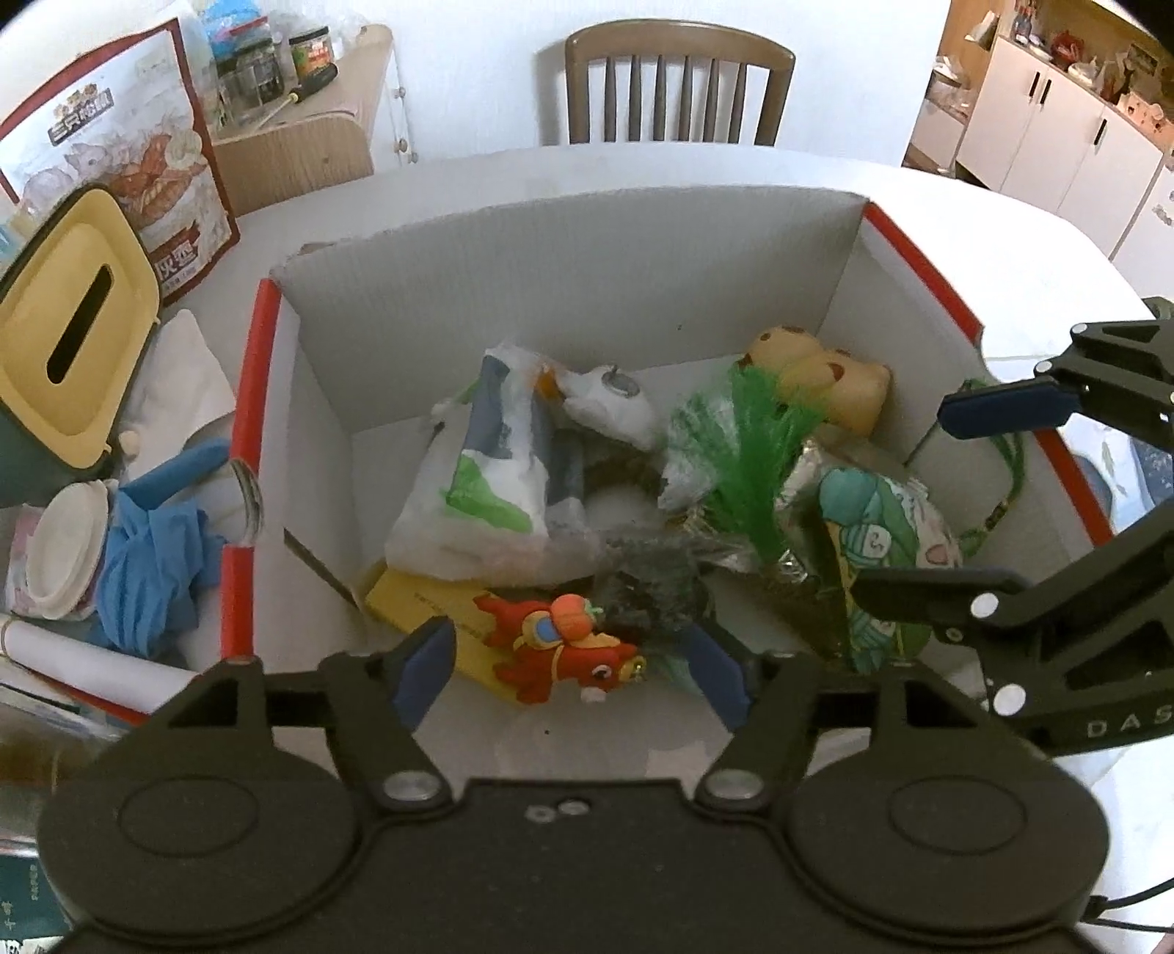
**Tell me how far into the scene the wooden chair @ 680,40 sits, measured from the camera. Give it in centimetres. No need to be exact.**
Depth: 71 cm.

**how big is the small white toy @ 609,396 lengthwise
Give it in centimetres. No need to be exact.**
It comes to about 5 cm.

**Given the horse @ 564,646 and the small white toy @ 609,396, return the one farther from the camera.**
The farther one is the small white toy.

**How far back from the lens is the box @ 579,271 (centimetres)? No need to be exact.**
About 22 cm.

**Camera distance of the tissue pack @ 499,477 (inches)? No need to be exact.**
7 in, roughly.

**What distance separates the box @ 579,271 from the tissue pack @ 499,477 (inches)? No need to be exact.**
Around 4 in.

